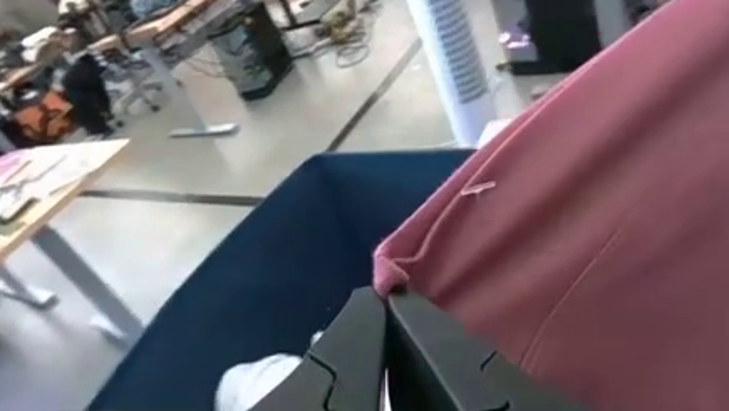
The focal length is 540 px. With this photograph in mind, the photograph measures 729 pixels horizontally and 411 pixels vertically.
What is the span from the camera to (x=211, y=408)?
17.88 inches

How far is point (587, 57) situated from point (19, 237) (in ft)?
7.28

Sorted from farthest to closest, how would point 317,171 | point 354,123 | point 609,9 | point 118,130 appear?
1. point 118,130
2. point 354,123
3. point 609,9
4. point 317,171

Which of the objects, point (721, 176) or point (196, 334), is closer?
point (721, 176)

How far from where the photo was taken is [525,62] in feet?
8.51

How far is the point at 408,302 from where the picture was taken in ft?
0.31

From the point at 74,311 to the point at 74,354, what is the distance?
0.36 metres

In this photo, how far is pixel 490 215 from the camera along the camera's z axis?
0.13 metres

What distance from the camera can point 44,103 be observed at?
4497mm

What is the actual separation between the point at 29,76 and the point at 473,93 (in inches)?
162.03

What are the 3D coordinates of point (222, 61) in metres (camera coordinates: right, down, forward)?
(-0.980, -0.987, 3.684)

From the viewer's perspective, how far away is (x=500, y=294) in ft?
0.42

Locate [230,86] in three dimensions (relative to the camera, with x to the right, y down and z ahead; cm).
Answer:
(-104.6, -92.3, 418.1)

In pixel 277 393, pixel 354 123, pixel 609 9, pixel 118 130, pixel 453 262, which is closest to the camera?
pixel 277 393

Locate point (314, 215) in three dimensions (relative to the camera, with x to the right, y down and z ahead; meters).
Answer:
(-0.052, 0.011, 0.553)

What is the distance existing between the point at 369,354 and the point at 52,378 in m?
2.65

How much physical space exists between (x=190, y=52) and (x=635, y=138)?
3.82m

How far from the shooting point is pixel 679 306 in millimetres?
142

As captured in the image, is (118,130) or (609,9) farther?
(118,130)

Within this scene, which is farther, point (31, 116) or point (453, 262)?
point (31, 116)

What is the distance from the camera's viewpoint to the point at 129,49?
3.23m

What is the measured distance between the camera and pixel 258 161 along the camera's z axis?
302.7cm

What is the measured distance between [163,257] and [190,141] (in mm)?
1270
